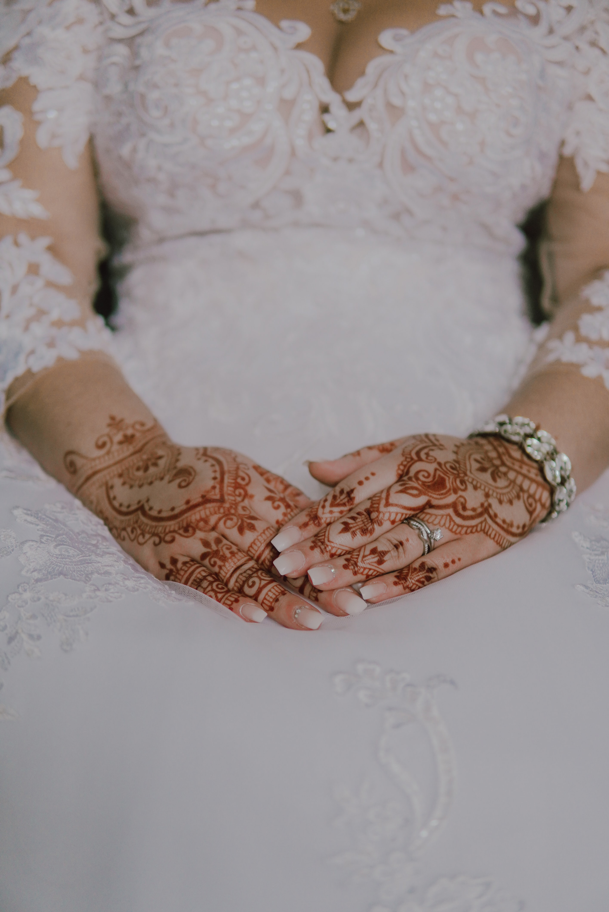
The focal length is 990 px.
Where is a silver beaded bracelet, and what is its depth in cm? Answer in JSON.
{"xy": [539, 454], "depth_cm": 55.7}
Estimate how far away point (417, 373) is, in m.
0.641
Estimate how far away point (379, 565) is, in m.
0.494
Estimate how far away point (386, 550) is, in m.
0.496
